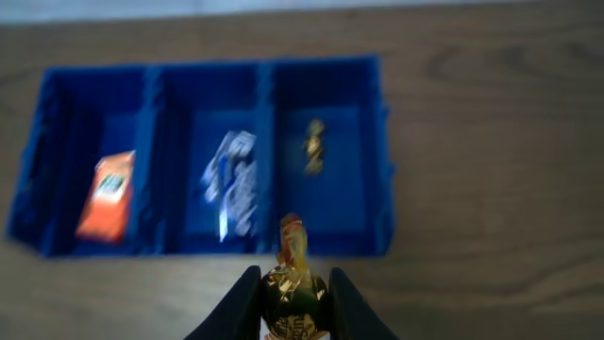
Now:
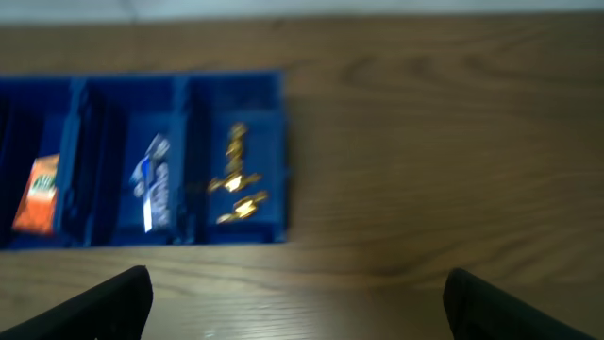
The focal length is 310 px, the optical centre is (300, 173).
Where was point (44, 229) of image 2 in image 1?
[111, 234]
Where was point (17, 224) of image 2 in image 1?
[80, 229]
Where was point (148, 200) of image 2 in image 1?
[225, 203]
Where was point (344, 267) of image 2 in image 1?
[447, 284]
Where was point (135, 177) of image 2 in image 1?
[206, 178]
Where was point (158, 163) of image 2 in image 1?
[236, 162]
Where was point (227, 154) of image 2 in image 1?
[307, 153]
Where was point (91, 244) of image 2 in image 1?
[163, 251]
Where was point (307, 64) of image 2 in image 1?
[386, 57]
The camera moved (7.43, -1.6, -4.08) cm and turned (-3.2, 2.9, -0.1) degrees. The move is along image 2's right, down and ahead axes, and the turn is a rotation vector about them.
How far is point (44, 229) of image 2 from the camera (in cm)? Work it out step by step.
In image 1: (111, 234)
Lens distortion: small
With the camera's turn undone = (111, 234) rotated by (3.2, -2.9, 0.1) degrees = (91, 218)
Disparity in x = 91 - 44 = 47 px
Pixels from centre = 91 - 300 = -209 px
Depth = (focal length * move right - pixels from centre * move ahead) / disparity = (310 * 7.43 - (-209) * (-4.08)) / 47 = (2303.3 - 852.72) / 47 = 1450.58 / 47 = 30.9 cm
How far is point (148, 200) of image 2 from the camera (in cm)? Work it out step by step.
In image 1: (225, 203)
Lens distortion: small
With the camera's turn undone = (225, 203) rotated by (3.2, -2.9, 0.1) degrees = (208, 186)
Disparity in x = 208 - 148 = 60 px
Pixels from centre = 208 - 300 = -92 px
Depth = (focal length * move right - pixels from centre * move ahead) / disparity = (310 * 7.43 - (-92) * (-4.08)) / 60 = (2303.3 - 375.36) / 60 = 1927.94 / 60 = 32.1 cm
